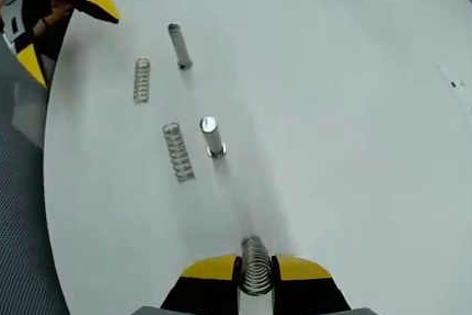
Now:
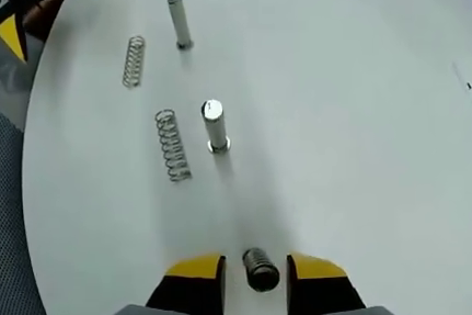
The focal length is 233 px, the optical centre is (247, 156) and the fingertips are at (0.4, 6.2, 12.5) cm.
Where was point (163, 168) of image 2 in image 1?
[171, 171]
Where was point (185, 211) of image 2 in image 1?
[191, 207]
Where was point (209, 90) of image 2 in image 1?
[208, 105]
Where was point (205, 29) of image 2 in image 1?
[203, 49]
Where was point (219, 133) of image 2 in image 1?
[216, 141]
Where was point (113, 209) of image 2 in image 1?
[129, 208]
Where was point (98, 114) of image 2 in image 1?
[112, 128]
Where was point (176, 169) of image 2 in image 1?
[182, 172]
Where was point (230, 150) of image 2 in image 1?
[226, 155]
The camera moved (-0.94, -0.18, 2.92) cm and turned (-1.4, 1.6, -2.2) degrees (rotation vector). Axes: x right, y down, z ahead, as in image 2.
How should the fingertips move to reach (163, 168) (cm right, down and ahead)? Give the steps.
Match in image 1: (171, 171)
Lens distortion: small
Without the rotation = (171, 171) rotated by (1.4, -1.6, 2.2) degrees = (163, 162)
Disparity in y = 162 - 168 = -6 px, too small to triangulate
Estimated depth ~ 16.6 cm
Right of the camera ~ -6.3 cm
Down from the camera ~ 0.9 cm
Offset = (right, down, depth) - fingertips = (-6.3, 0.9, 16.6) - (0.4, 6.2, 12.5) = (-6.7, -5.3, 4.1) cm
Between the fingers? no
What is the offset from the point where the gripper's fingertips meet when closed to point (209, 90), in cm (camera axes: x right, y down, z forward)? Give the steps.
Match in image 1: (208, 105)
Lens distortion: small
Without the rotation = (208, 105) rotated by (1.4, -1.6, 2.2) degrees = (203, 97)
Disparity in y = 97 - 90 = 7 px, too small to triangulate
Estimated depth ~ 18.6 cm
Right of the camera ~ -3.1 cm
Down from the camera ~ -5.5 cm
Offset = (right, down, depth) - fingertips = (-3.1, -5.5, 18.6) - (0.4, 6.2, 12.5) = (-3.5, -11.7, 6.1) cm
Between the fingers? no
